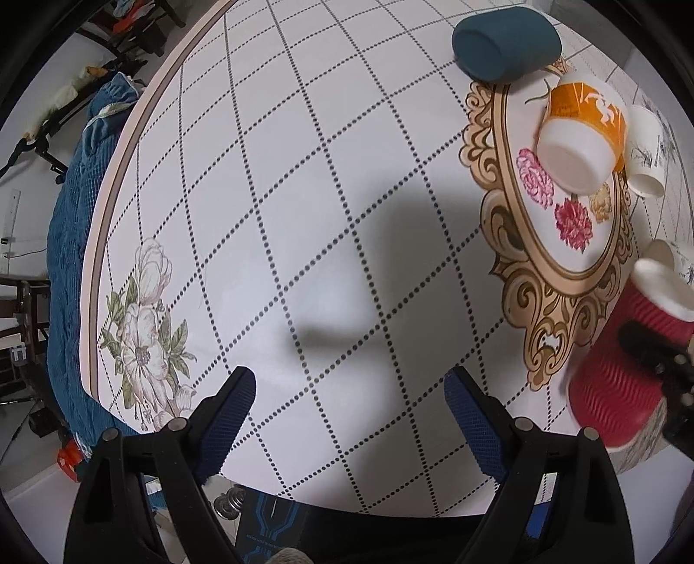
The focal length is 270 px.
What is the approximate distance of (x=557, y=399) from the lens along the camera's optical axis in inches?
9.25

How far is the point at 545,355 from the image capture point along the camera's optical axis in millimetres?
235

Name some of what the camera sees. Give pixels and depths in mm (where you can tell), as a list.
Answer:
- dark teal cup (505, 41)
- ornate floral mat (512, 277): 235 mm

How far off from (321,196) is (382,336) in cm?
14.6

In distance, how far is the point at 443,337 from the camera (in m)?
0.241

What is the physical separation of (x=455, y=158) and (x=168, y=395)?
1.413ft

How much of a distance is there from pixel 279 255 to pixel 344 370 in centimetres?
12.6

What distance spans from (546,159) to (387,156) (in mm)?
190

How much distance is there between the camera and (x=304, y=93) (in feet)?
0.780

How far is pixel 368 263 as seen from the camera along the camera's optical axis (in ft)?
0.796

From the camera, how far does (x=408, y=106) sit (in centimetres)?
23.1

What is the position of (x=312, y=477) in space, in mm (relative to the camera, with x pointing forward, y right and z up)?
(253, -42, -213)

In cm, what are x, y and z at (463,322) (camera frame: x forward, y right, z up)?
(23.9, 11.2, -2.8)

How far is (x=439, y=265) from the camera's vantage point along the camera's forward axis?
0.239 metres

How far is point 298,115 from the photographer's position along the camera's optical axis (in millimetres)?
240
